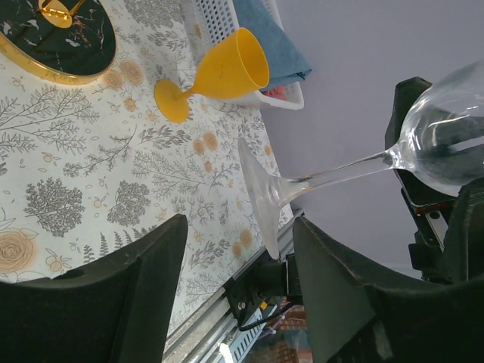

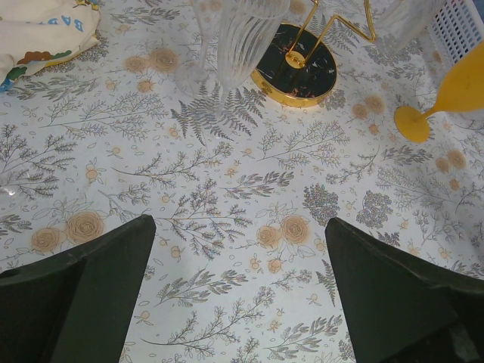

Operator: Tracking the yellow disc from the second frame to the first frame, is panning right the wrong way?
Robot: Yes.
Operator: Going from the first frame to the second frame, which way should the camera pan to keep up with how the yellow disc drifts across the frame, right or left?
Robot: Right.
